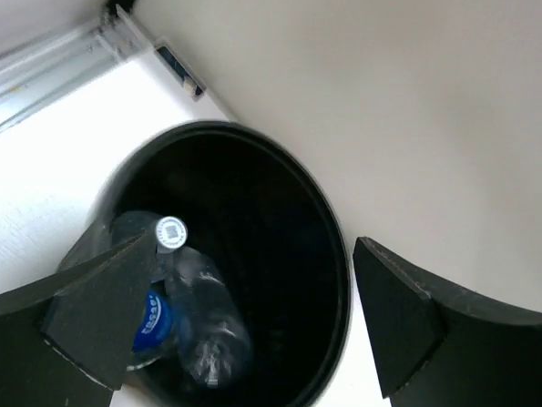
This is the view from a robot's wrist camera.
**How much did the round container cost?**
Can't tell from a photo.

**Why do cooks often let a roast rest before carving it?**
Resting helps the meat keep more of its juices when it is cut.

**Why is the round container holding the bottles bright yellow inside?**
It's black inside, not yellow.

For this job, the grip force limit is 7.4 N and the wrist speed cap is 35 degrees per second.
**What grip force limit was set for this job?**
The grip force limit is 7.4 N.

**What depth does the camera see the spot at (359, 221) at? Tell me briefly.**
Roughly 73.6 cm.

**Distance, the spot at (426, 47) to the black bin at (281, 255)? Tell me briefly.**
That's roughly 33.7 cm.

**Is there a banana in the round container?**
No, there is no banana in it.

